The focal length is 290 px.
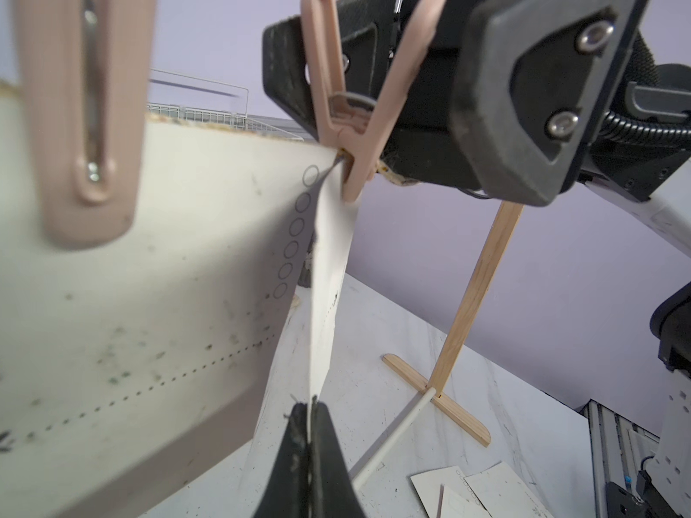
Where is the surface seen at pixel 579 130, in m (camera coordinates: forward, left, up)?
(0.102, -0.074, 0.039)

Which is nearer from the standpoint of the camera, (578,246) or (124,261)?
(124,261)

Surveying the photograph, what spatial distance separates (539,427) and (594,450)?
9.9 centimetres

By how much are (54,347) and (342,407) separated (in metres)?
0.534

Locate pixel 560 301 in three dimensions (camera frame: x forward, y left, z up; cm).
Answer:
(72.0, -48.0, -8.8)

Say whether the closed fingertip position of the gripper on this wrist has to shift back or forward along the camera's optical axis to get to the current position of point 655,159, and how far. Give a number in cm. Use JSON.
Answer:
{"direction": "forward", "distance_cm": 9.3}

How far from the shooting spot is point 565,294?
2.334 feet

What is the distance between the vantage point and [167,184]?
5.8 centimetres

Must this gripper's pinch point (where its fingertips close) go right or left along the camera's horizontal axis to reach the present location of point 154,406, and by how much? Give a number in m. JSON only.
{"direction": "left", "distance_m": 0.048}

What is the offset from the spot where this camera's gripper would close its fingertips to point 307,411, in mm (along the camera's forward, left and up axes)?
(-5, 1, 5)

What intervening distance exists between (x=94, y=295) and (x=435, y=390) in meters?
0.633

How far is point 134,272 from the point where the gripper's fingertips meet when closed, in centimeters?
6.8

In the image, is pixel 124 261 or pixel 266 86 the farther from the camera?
pixel 266 86

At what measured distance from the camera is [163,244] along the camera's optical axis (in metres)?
0.063

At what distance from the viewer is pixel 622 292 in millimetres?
661

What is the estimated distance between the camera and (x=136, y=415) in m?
0.081

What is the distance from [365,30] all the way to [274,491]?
13.8cm

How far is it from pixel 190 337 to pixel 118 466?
0.048 meters

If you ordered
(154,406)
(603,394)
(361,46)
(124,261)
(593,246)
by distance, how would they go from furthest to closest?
(603,394) → (593,246) → (361,46) → (154,406) → (124,261)

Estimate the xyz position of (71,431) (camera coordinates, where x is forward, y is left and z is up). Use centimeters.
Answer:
(6.8, 7.1, -4.2)

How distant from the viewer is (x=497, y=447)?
0.557 metres

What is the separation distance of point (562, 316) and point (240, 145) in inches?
33.35

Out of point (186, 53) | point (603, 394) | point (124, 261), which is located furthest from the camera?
point (603, 394)

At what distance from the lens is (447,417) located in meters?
0.581

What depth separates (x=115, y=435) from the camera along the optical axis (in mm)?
79

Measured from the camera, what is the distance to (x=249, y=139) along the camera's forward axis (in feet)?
0.227
